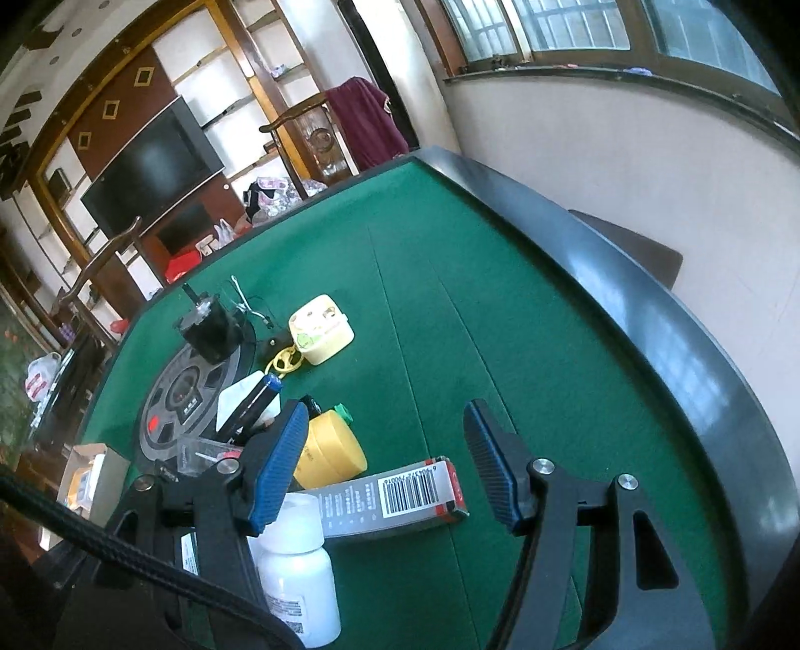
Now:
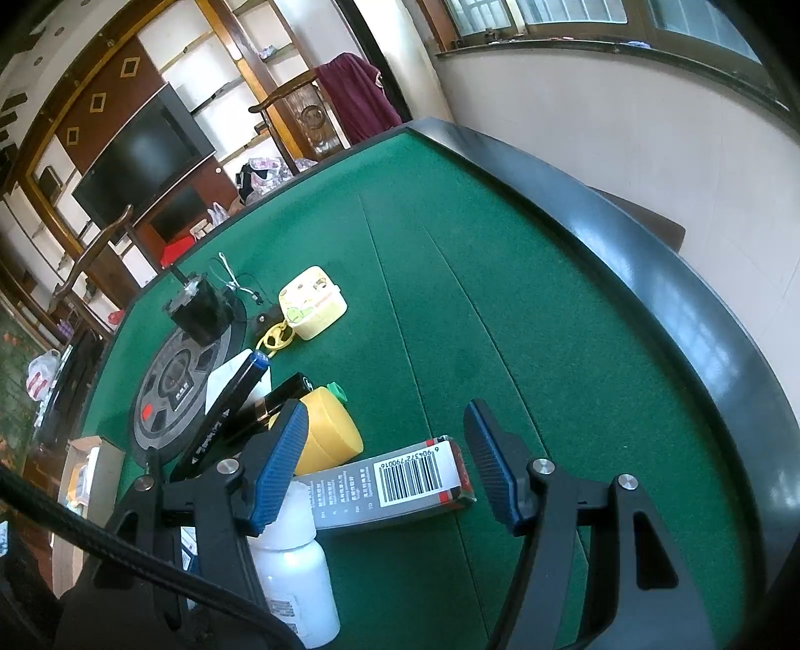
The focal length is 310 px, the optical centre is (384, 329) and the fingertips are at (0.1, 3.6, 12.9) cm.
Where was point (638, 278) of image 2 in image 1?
[629, 313]
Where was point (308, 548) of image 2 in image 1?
[316, 554]
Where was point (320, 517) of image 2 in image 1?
[328, 526]
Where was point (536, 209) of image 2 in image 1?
[534, 246]
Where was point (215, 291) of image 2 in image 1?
[225, 312]
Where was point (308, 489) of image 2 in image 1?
[317, 501]
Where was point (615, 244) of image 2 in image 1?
[609, 279]
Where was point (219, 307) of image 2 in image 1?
[229, 327]
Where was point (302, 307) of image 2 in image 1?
[312, 333]
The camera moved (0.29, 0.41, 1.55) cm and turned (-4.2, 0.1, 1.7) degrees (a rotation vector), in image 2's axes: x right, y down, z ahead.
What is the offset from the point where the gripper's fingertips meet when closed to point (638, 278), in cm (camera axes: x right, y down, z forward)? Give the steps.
Same point in image 1: (629, 313)
Lens distortion: too large to triangulate
Depth by eye ≈ 13.5 cm
Right of the camera ≈ 15.1 cm
Down from the camera ≈ -3.0 cm
From the fingertips = (right, down, depth) − fingertips = (15.1, -3.0, 13.5) − (0.1, 3.6, 12.9) = (15.0, -6.6, 0.6) cm
Between the fingers? no
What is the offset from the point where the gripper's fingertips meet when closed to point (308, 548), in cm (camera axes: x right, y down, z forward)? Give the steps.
Same point in image 1: (316, 554)
Lens distortion: too large to triangulate
Depth by eye ≈ 9.2 cm
Right of the camera ≈ -2.8 cm
Down from the camera ≈ 8.2 cm
From the fingertips = (right, down, depth) − fingertips = (-2.8, 8.2, 9.2) − (0.1, 3.6, 12.9) = (-2.9, 4.6, -3.7) cm
Between the fingers? no
